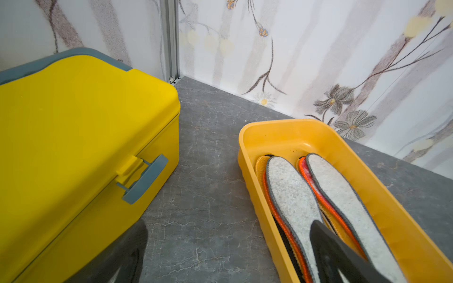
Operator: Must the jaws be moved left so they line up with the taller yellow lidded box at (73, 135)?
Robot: Yes
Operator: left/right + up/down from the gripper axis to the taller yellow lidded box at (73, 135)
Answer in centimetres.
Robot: 12.7 centimetres to the left, then 3.4 centimetres up
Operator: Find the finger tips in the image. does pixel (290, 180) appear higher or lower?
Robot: Higher
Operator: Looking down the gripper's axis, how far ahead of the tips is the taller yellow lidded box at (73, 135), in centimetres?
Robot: About 5.3 centimetres
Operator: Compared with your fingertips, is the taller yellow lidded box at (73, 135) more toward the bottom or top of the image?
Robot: Top
